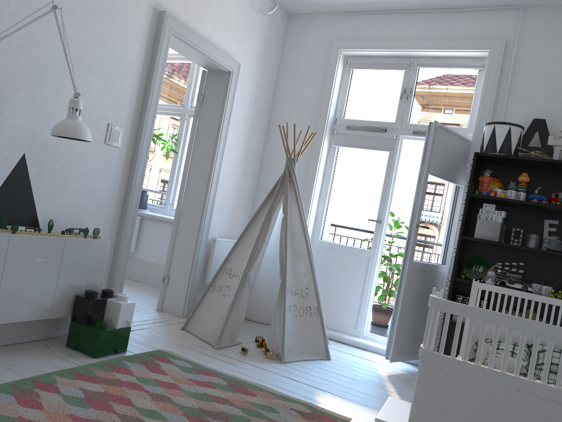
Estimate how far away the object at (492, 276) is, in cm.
334.6
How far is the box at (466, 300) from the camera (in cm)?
356.2
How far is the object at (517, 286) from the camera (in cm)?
337.7
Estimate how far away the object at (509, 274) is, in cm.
354.1
